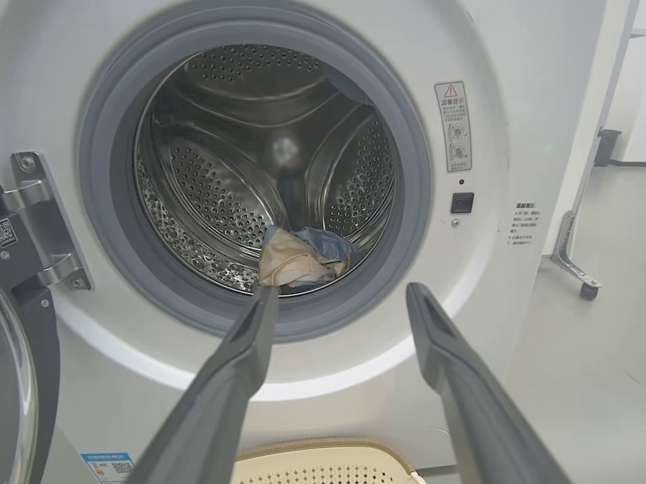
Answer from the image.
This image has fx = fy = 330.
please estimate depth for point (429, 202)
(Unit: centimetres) about 29.9 cm
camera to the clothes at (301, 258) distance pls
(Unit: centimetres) about 46.9 cm
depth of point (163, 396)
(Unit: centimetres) about 37.7 cm
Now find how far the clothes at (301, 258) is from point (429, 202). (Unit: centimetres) about 22.1 cm
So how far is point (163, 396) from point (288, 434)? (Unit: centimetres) about 16.7 cm
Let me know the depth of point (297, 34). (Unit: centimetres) about 26.5 cm
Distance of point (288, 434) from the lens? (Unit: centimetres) about 42.8 cm
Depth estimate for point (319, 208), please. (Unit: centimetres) about 68.1 cm
